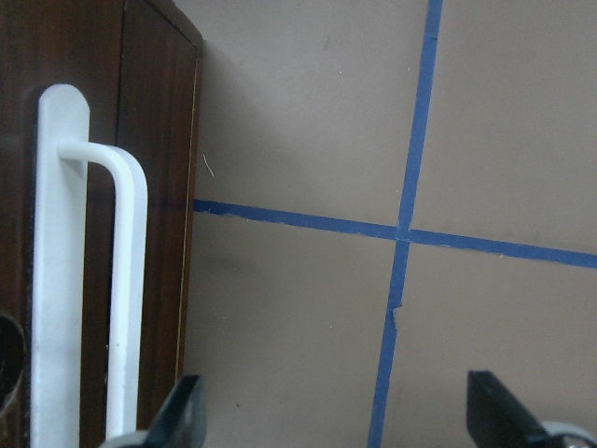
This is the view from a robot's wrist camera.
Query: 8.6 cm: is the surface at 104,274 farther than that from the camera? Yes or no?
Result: Yes.
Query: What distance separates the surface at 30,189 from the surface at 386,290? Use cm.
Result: ~23.8 cm.
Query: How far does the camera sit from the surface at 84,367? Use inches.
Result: ~8.1 in.
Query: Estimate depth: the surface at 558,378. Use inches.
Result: ~12.2 in.
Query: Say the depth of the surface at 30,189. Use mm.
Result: ~158 mm.
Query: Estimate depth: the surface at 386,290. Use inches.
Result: ~12.6 in.
